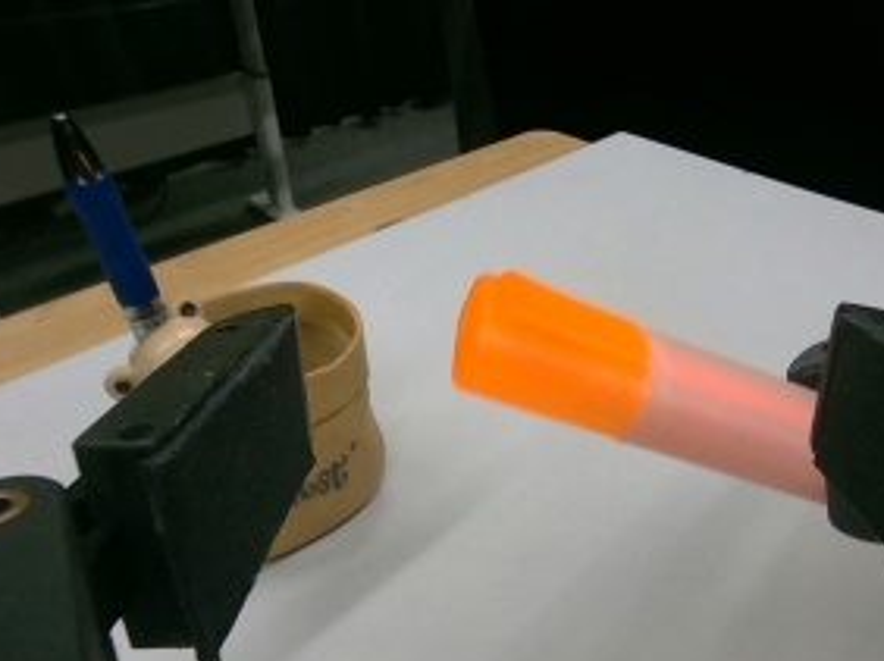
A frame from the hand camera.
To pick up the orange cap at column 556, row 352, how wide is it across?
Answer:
about 23mm
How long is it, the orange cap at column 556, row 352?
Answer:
about 37mm
